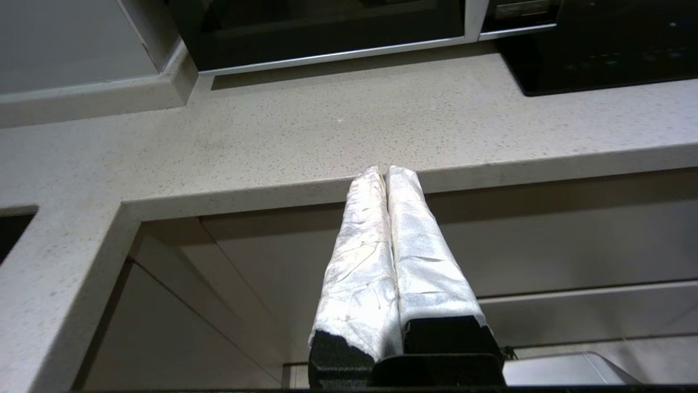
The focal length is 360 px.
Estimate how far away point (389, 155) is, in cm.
39.1
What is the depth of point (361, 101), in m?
0.46
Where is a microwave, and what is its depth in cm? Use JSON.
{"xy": [246, 36], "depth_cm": 44.6}
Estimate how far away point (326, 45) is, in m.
0.46
